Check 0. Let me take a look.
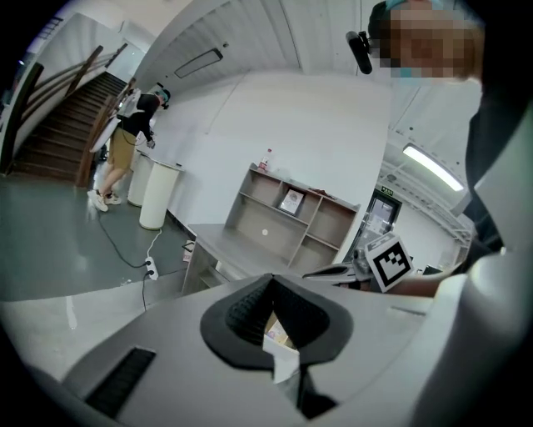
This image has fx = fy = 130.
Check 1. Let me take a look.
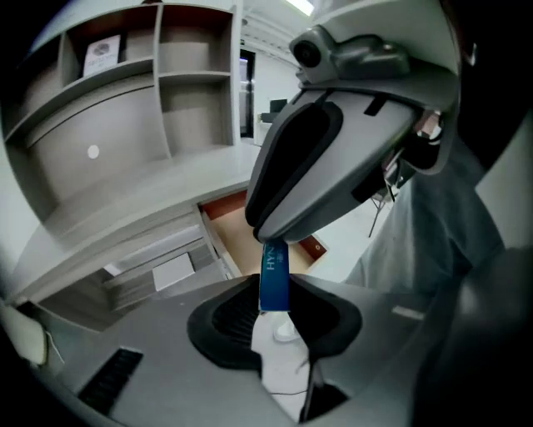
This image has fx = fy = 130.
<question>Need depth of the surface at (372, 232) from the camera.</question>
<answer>134.5 centimetres</answer>
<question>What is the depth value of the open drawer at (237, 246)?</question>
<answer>28.4 centimetres</answer>
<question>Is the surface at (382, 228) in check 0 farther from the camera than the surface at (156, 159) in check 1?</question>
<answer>yes</answer>
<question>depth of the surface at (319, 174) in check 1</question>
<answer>6.2 centimetres</answer>
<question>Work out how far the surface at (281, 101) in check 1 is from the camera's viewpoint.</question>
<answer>247.0 centimetres</answer>
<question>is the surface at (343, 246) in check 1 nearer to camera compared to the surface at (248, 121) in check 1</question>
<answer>yes</answer>
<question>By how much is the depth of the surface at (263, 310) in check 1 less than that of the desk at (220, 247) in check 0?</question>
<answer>65.3 centimetres</answer>
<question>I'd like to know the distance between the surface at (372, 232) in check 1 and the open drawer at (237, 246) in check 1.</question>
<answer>176.7 centimetres</answer>
